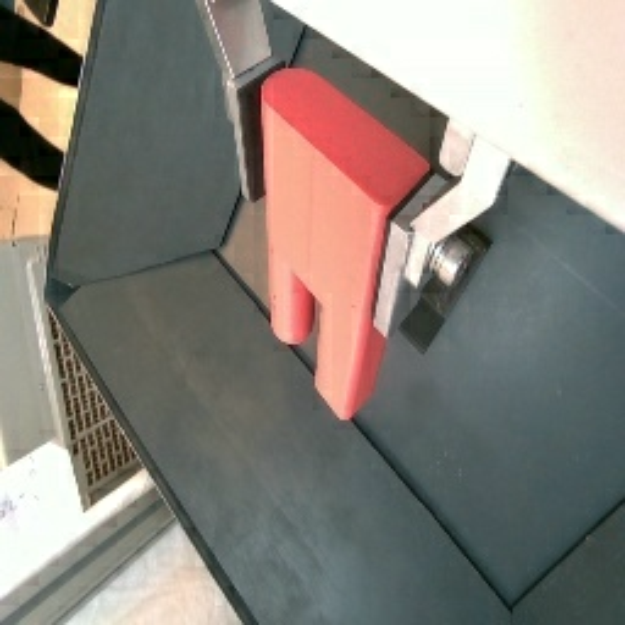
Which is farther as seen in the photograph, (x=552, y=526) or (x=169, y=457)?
(x=169, y=457)

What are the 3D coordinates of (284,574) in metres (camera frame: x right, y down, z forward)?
(-0.024, 0.222, 0.428)

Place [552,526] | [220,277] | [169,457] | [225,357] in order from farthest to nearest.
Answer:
[220,277] > [225,357] > [169,457] > [552,526]

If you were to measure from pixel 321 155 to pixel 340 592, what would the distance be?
41.1 cm

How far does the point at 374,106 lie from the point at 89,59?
12.96 inches

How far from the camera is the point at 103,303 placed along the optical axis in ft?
1.77

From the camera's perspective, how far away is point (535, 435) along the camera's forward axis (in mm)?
391

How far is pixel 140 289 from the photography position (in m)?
0.55

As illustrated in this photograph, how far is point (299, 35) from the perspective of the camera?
45.3 centimetres

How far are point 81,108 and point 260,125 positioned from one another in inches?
16.66

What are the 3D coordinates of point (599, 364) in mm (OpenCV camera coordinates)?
(278, 37, 357)

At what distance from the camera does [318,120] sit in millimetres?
118

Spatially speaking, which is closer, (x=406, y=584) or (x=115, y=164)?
(x=406, y=584)

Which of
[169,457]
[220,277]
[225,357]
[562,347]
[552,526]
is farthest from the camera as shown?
[220,277]

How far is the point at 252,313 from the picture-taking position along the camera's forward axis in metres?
0.53

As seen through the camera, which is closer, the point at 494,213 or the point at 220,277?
the point at 494,213

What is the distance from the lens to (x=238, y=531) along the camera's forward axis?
1.452 feet

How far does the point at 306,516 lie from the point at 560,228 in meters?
0.35

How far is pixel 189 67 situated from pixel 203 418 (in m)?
0.32

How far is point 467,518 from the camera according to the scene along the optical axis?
17.17 inches

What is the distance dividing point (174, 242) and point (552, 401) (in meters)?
0.49

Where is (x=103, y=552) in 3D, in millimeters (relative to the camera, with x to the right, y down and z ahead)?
(-235, 210, 439)

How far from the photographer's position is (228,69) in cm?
12.6
